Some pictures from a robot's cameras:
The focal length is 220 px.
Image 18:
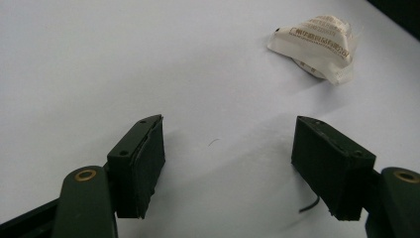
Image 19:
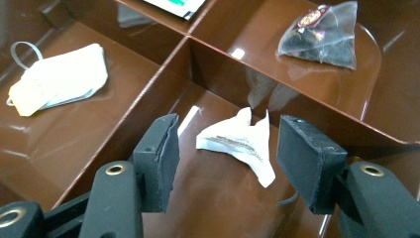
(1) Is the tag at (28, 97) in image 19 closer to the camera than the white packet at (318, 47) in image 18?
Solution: No.
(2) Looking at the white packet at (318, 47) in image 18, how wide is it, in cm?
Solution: 3.9 cm.
